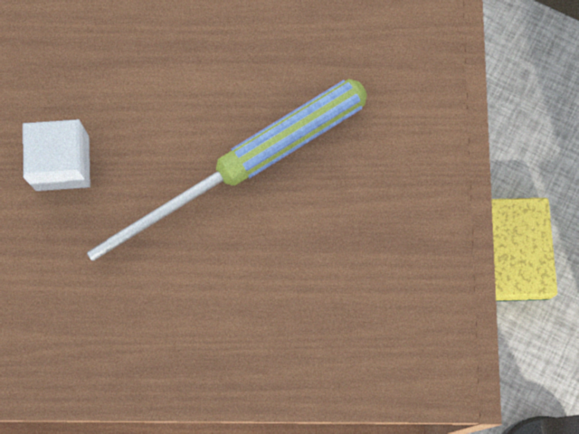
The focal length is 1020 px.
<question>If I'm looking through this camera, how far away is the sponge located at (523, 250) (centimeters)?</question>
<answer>95.7 cm</answer>
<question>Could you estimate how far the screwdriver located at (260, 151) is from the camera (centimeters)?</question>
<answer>43.3 cm</answer>
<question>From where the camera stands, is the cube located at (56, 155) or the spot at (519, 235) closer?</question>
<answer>the cube located at (56, 155)</answer>
